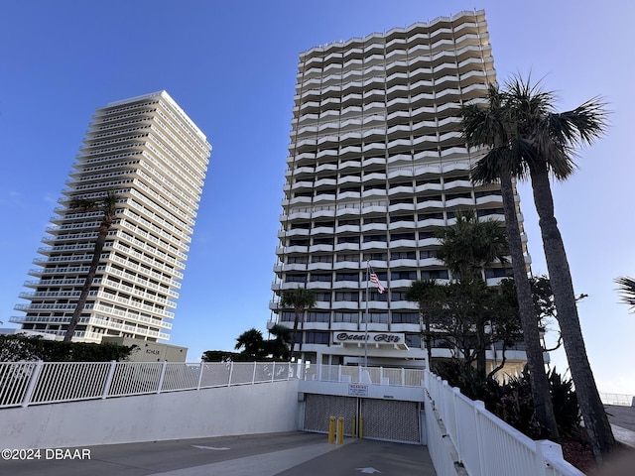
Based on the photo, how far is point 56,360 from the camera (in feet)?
40.8

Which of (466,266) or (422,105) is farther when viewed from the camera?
(422,105)

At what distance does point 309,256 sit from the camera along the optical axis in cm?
5728

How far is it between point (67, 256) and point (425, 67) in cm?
7894

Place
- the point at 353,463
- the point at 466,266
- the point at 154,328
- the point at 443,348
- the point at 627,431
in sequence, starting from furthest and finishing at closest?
the point at 154,328
the point at 443,348
the point at 466,266
the point at 627,431
the point at 353,463

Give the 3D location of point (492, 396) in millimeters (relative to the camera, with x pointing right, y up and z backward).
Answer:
(5782, -5225, -11859)

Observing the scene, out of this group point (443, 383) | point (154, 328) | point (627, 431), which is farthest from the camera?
point (154, 328)

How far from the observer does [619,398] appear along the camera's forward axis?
3938cm

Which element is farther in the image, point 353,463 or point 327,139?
point 327,139

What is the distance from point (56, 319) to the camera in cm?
6650

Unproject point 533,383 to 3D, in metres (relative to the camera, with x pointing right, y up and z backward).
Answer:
(6.99, -4.71, -11.63)

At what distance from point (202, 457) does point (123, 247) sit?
71.4m

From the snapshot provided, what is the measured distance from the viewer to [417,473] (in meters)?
10.4

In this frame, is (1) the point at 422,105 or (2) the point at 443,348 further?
(1) the point at 422,105

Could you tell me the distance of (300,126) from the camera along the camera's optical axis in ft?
226

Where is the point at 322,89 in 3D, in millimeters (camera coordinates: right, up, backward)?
(1072, 29139, -70562)

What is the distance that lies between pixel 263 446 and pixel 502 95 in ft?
54.2

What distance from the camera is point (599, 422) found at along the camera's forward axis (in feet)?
29.4

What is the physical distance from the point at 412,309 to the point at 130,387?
135ft

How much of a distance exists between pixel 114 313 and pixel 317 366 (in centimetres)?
5784

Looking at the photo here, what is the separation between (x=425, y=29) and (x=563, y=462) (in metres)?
79.4

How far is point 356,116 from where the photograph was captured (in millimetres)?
65875

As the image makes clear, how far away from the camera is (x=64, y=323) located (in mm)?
65312
